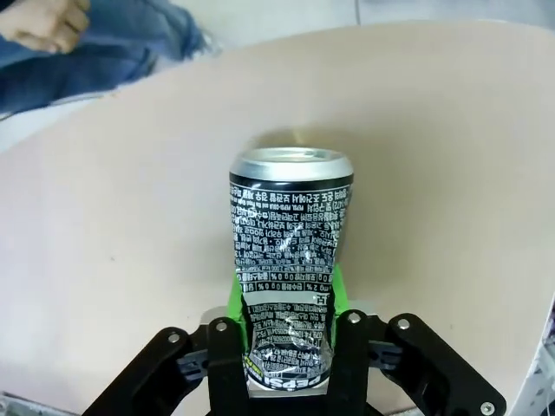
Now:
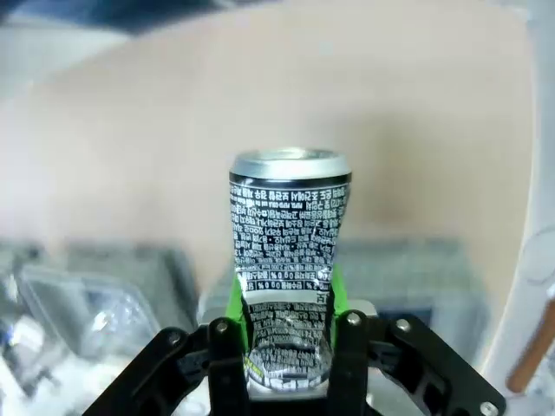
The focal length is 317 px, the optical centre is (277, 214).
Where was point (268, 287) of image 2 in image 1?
moved
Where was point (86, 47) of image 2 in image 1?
out of view
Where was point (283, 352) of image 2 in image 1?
moved
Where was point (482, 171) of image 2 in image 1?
[484, 332]
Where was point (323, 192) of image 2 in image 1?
moved
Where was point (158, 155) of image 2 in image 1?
[40, 342]
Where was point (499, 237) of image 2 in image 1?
[500, 382]
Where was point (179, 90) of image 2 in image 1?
[25, 272]
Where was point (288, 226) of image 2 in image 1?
moved
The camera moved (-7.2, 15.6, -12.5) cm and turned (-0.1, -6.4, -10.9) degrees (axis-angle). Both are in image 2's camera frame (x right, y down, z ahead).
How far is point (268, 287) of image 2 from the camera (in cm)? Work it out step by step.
In image 1: it moved, so can't triangulate
Depth ≈ 12.9 cm
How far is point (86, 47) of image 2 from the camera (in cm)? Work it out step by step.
In image 1: out of view, so can't triangulate
Depth ≈ 35.9 cm
